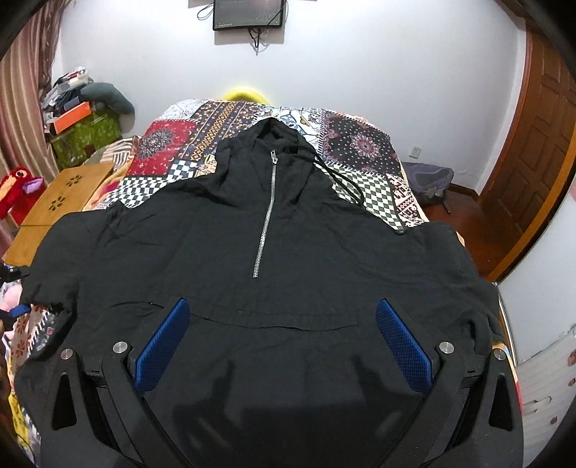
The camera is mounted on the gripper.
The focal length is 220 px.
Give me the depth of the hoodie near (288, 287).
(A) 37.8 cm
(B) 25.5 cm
(B)
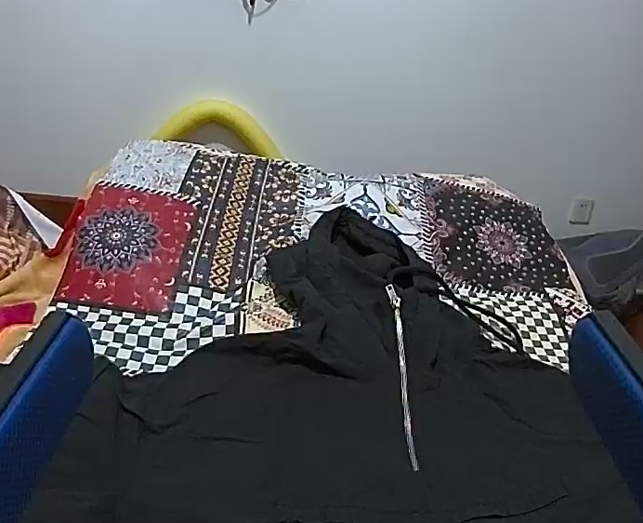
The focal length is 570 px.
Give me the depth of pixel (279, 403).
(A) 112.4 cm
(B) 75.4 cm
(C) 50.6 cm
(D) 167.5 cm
(C)
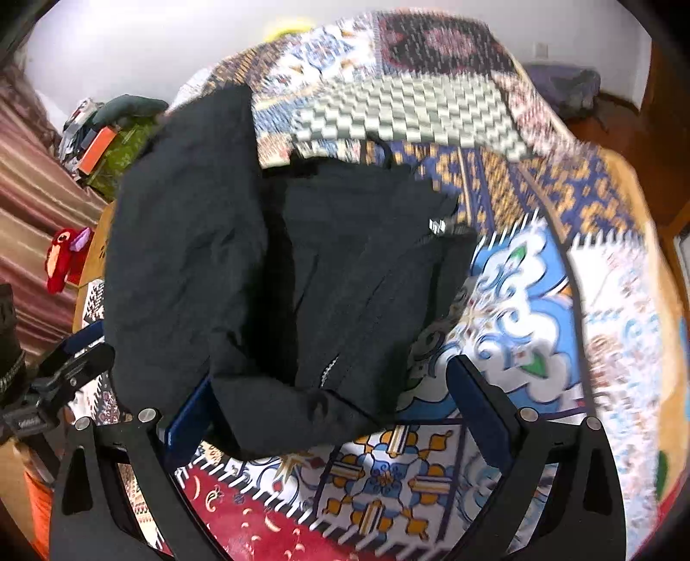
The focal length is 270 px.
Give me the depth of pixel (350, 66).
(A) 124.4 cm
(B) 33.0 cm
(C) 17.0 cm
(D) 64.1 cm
(B)
